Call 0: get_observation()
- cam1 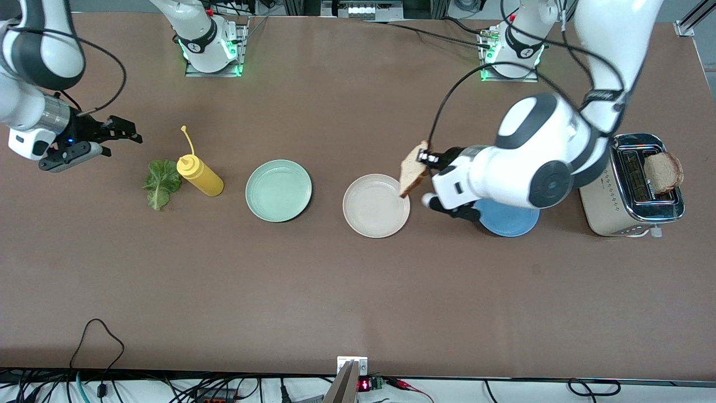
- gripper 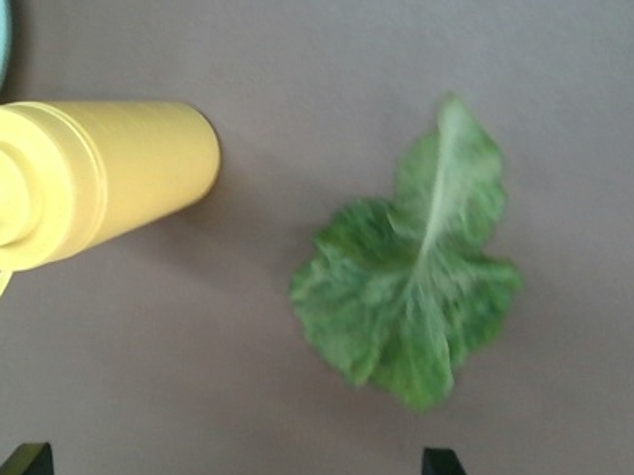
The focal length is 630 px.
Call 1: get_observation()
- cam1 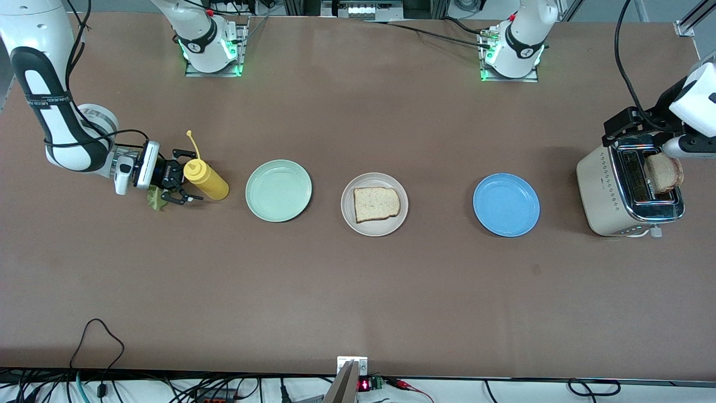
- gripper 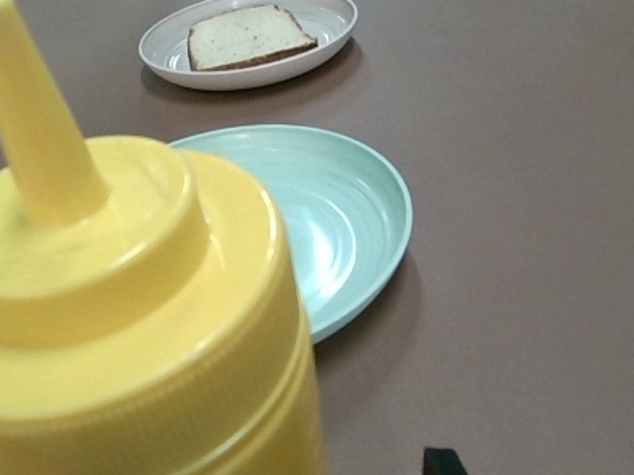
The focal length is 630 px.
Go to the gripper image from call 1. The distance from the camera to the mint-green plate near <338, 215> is 354 mm.
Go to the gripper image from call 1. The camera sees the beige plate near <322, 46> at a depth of 540 mm.
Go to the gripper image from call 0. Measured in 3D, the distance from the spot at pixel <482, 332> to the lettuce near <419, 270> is 56 mm.
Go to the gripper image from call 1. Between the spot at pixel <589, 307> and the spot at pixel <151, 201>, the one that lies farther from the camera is the spot at pixel <589, 307>.
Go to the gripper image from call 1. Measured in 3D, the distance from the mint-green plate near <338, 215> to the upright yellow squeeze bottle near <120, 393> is 284 mm.
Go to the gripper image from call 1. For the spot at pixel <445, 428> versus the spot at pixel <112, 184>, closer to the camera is the spot at pixel <112, 184>.
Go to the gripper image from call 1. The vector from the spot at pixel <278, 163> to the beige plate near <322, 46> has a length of 191 mm.
